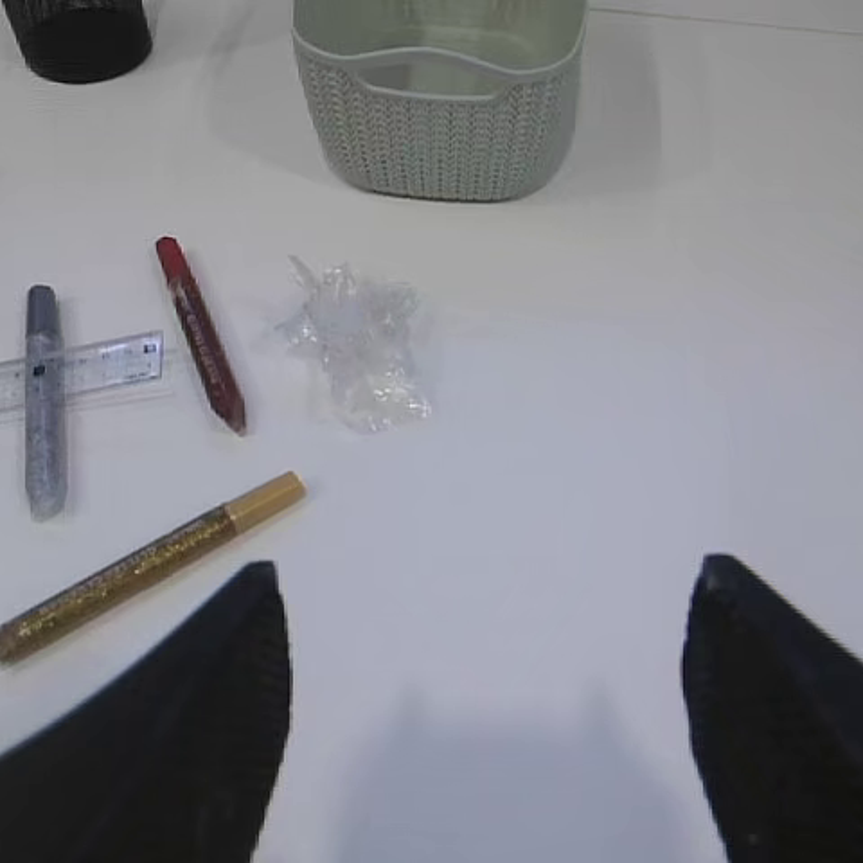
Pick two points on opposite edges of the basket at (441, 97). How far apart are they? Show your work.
Physical size ≈ 14.4 cm
Edges: (306, 101), (578, 101)
Size in pixels = 578 - 306 = 272 px
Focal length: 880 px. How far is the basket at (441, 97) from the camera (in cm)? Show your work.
Distance from the camera = focal length × physical size / size in pixels = 880 × 14.4 / 272 = 46.6 cm
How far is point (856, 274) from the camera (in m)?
0.490
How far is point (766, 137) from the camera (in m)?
0.562
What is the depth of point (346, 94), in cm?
44.5
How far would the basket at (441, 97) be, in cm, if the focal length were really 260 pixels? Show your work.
Distance from the camera = focal length × physical size / size in pixels = 260 × 14.4 / 272 = 13.8 cm
